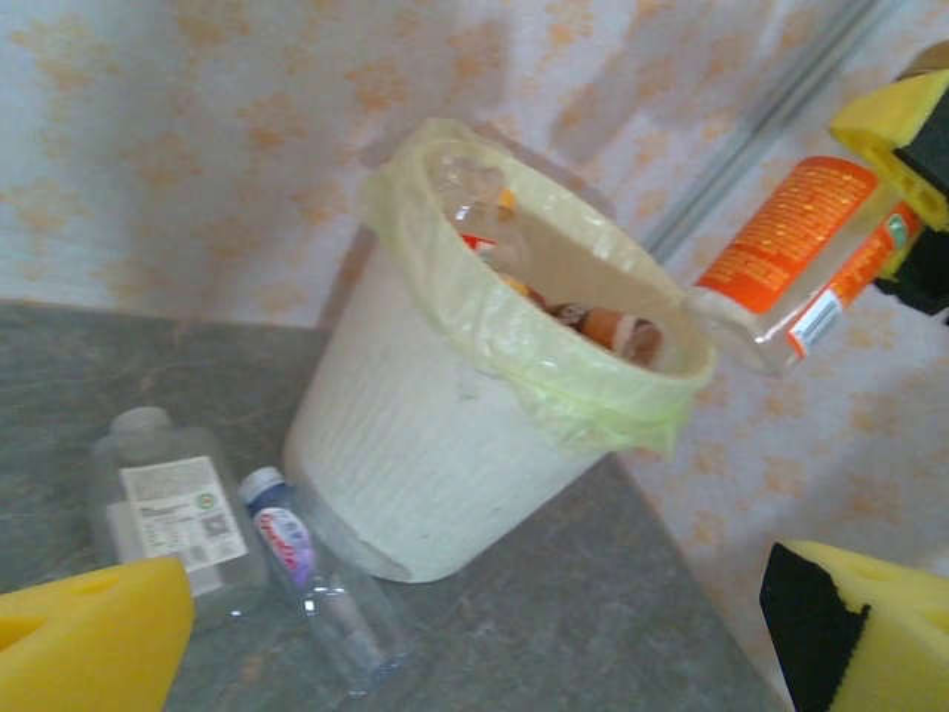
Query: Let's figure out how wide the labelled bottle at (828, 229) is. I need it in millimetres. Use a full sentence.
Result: To grasp the labelled bottle at (828, 229), the gripper must open about 56 millimeters.
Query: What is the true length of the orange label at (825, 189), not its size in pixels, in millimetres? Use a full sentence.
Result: At full length, the orange label at (825, 189) measures close to 75 millimeters.
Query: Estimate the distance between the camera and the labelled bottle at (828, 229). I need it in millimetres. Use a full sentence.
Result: The z-distance from the camera to the labelled bottle at (828, 229) is 243 millimeters.
